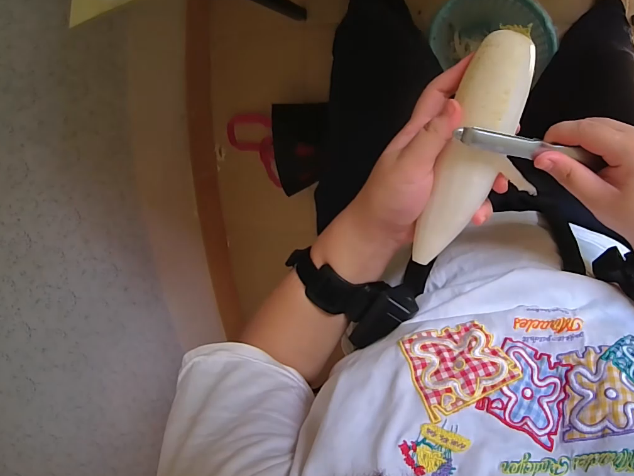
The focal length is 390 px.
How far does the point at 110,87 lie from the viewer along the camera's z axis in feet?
2.557

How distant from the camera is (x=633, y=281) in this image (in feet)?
0.854

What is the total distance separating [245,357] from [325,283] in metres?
0.095

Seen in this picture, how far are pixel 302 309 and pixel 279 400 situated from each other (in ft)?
0.279

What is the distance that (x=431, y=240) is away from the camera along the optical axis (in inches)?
11.06

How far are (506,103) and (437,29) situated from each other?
528 millimetres

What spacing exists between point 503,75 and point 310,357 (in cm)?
28.9

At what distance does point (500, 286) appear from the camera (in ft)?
0.941

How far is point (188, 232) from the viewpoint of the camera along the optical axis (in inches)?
43.75

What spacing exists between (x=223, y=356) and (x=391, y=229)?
178 mm

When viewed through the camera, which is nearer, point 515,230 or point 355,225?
point 355,225

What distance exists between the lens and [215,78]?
3.694 ft

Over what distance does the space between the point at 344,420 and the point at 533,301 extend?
180mm

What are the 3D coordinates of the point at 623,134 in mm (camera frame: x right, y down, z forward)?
(209, -68, 197)

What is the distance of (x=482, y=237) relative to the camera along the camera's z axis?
0.343 m

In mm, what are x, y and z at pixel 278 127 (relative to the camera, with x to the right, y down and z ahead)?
(-102, -266, 923)

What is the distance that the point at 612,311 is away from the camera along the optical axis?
0.258 metres

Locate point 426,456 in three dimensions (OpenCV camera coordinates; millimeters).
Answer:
(53, 125, 186)

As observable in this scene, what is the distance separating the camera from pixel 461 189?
258 millimetres
